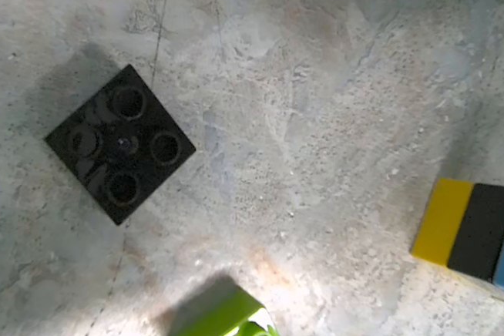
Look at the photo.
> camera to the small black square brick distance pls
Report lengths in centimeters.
Approximately 14.9 cm.
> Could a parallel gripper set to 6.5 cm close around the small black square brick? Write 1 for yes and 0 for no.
1
